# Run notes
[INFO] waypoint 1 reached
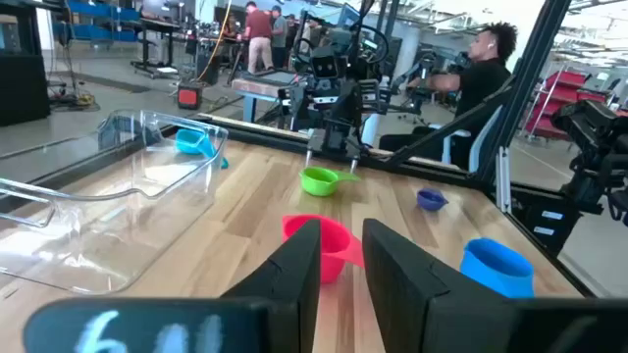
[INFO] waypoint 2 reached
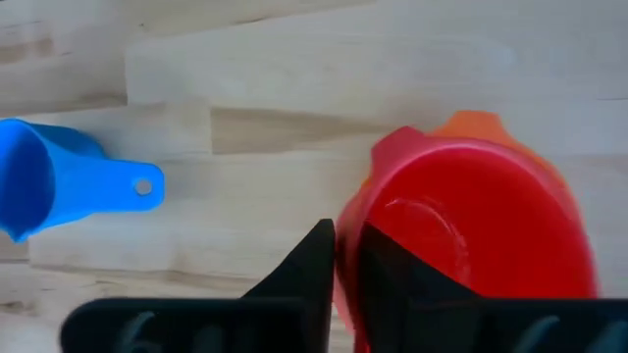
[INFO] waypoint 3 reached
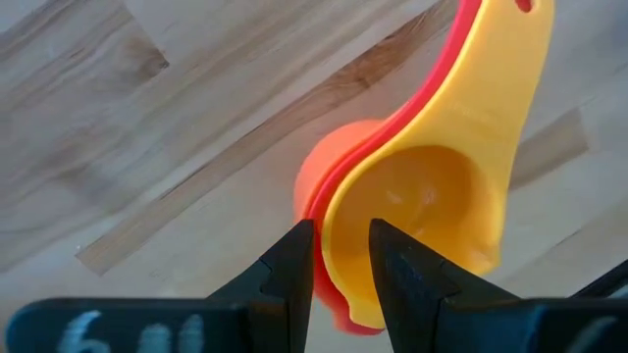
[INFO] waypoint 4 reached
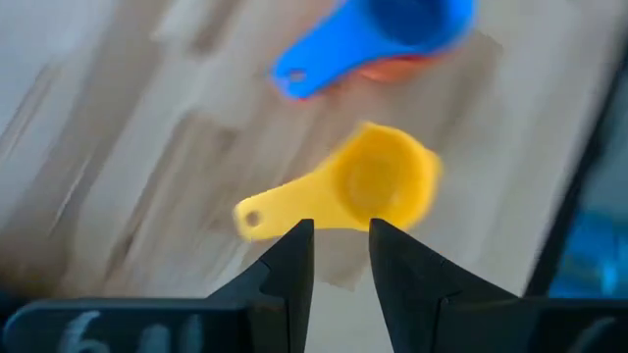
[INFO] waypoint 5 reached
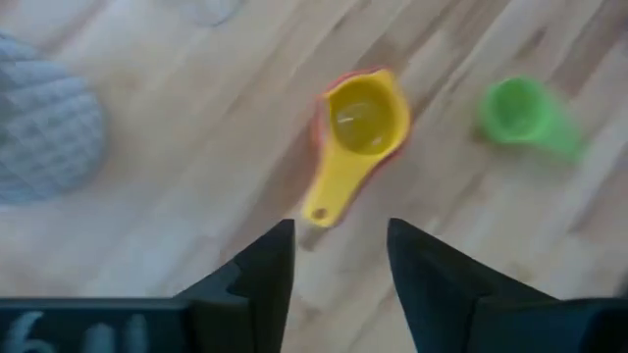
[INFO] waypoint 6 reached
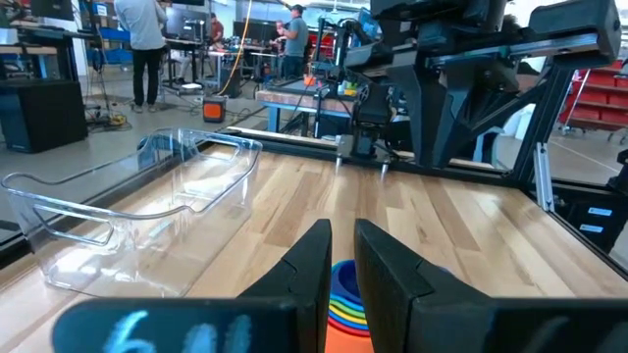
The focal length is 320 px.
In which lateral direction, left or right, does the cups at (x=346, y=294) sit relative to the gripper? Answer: right
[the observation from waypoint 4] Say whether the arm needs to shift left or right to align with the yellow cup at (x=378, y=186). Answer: right
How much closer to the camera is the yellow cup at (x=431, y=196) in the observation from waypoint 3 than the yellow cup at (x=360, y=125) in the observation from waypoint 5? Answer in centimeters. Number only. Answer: 16.1
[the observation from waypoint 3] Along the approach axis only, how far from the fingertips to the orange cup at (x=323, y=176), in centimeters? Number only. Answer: 0.9
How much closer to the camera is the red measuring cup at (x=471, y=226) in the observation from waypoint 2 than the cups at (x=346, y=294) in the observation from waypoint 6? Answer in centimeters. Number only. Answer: 10.7
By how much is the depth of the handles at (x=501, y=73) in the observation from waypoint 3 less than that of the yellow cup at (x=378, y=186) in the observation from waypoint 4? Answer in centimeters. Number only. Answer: 11.3
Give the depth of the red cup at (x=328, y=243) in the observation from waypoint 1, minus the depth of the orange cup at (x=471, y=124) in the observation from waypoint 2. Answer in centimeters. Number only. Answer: 21.3
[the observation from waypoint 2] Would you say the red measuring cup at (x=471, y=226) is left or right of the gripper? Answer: right
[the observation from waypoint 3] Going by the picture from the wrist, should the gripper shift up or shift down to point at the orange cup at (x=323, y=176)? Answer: up
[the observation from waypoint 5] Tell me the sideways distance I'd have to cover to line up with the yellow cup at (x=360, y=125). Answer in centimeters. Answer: right by 3.0
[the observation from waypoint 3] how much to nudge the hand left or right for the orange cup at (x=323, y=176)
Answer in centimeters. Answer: left by 0.7
